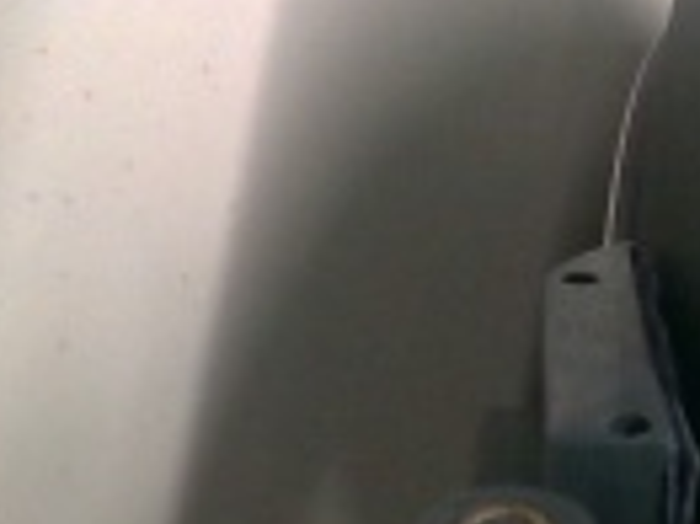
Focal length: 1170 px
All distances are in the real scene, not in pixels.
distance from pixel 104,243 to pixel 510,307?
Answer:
approx. 7.5cm
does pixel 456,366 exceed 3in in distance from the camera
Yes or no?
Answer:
yes
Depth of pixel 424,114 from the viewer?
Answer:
approx. 17.0cm
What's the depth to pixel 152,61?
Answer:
approx. 13.5cm
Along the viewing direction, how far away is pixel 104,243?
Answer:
approx. 13.0cm
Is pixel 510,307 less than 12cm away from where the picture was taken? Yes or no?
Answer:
no
